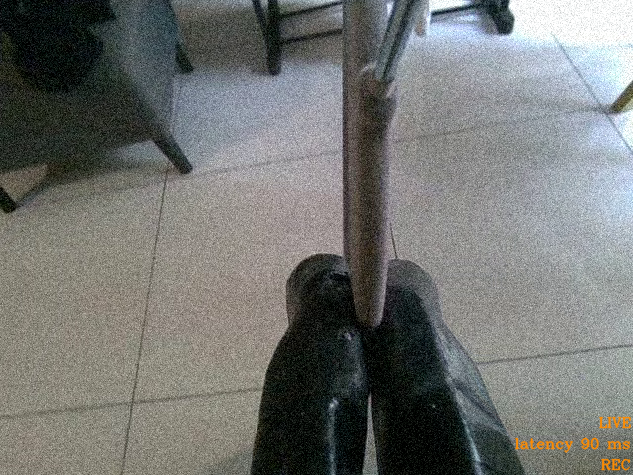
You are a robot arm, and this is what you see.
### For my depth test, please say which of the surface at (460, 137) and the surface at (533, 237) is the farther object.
Farther: the surface at (460, 137)

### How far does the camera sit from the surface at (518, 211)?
Estimated at 33.3 inches.

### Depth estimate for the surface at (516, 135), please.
Its depth is about 36.6 inches.

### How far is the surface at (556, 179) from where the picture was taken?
Close to 34.1 inches.

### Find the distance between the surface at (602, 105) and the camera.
About 37.0 inches.

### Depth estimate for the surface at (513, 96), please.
About 39.0 inches from the camera.

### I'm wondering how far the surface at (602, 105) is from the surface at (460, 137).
About 13.7 inches apart.

